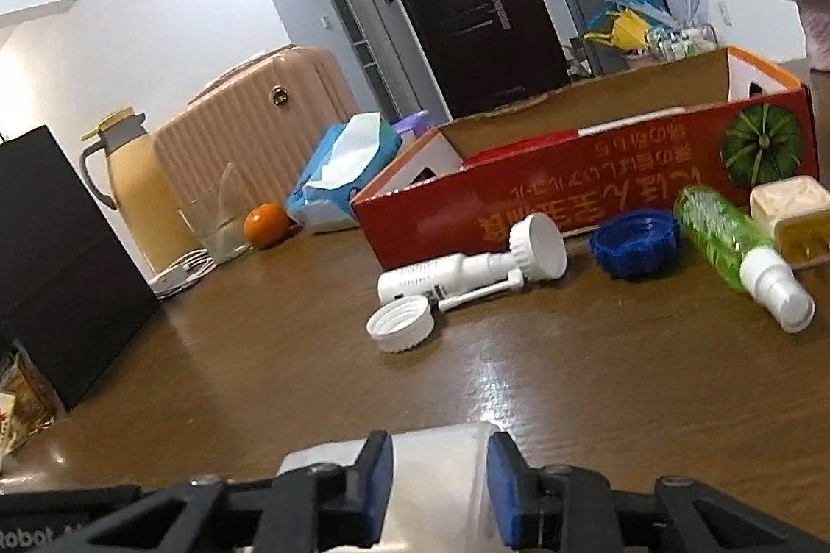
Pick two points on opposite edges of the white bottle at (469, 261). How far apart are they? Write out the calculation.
True size ≈ 12.2 cm
Edge pixels: (378, 280), (563, 242)
Size in the image = sqrt((563 - 378)^2 + (280 - 242)^2) = 189 px
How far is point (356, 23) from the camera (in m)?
3.693
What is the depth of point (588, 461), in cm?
19.9
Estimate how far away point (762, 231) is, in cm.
24.0
